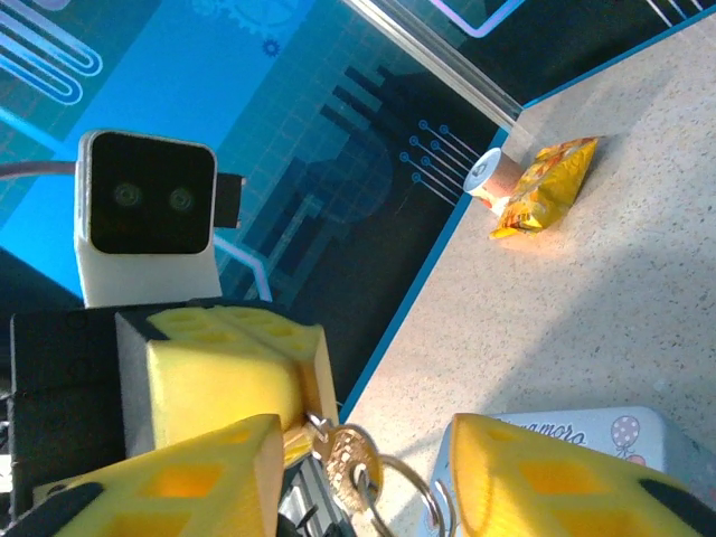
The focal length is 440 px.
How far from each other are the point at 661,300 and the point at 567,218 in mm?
182

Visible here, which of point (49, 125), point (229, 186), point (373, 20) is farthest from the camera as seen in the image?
point (373, 20)

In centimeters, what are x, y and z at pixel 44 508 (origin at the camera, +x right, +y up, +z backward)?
(-4.3, -3.2, -5.9)

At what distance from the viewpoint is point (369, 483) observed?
0.083 metres

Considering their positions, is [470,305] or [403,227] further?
[403,227]

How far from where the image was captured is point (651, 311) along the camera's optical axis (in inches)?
13.40

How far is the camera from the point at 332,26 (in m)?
0.769

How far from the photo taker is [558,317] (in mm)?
426

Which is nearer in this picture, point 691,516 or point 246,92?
point 691,516

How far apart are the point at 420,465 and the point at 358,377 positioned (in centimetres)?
32.6

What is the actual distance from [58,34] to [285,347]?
0.791 metres

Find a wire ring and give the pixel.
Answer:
[416, 491]

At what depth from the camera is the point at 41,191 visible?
0.661 m

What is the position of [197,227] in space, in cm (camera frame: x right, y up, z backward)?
(-6.0, 1.7, -16.3)

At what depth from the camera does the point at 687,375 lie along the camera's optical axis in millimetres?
291

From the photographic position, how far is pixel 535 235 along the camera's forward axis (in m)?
0.486

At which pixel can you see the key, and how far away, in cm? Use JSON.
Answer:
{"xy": [352, 451], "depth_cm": 8.5}

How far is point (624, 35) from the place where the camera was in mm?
596

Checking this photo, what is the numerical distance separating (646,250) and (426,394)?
0.977ft
